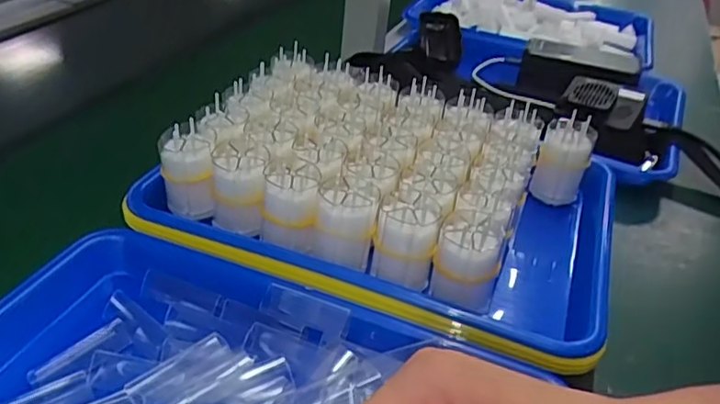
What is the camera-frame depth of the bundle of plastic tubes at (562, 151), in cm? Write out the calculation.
Edge pixels: (577, 110), (542, 202)
True span across the line of sight ≈ 7.9 cm
Apparent span = √((577 - 542)² + (202 - 110)²) = 98 px
Focal length ≈ 620 px
Distance = focal length · true span / apparent span = 620 · 7.9 / 98 = 50.0 cm
